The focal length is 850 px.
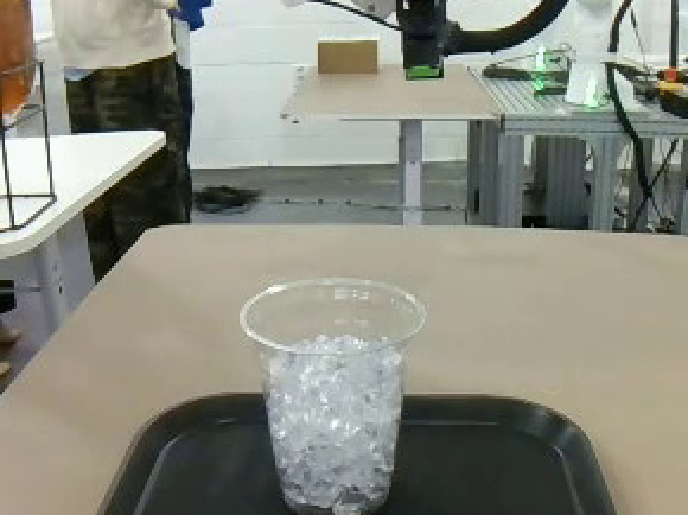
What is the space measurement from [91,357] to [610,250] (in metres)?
0.510

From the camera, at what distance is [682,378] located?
0.579 m

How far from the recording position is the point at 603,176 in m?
2.509

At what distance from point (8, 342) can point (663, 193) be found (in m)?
2.136

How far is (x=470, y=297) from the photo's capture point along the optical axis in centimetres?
72.0

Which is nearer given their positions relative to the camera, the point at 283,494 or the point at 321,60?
the point at 283,494

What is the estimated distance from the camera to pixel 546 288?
0.735 metres

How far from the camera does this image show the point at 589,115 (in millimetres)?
2359

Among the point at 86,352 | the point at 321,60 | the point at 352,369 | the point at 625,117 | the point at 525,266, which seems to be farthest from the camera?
the point at 321,60

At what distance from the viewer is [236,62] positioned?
4.301 metres

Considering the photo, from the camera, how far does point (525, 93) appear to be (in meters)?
2.717

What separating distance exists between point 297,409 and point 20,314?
93.52 inches

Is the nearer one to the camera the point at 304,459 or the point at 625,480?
the point at 304,459

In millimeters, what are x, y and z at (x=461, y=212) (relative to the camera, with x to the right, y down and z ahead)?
(522, -207, 3800)

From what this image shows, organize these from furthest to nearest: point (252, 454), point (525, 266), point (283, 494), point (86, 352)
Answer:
1. point (525, 266)
2. point (86, 352)
3. point (252, 454)
4. point (283, 494)

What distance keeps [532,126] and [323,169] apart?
90.89 inches

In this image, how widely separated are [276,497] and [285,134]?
4.113 m

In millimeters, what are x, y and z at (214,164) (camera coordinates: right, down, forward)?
(-689, -501, 4525)

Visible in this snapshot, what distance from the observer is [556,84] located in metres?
2.776

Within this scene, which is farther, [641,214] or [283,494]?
[641,214]

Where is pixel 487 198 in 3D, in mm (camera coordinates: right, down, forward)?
(489, -208, 2904)

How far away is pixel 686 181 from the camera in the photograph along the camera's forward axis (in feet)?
8.197

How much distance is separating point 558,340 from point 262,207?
373.6 centimetres
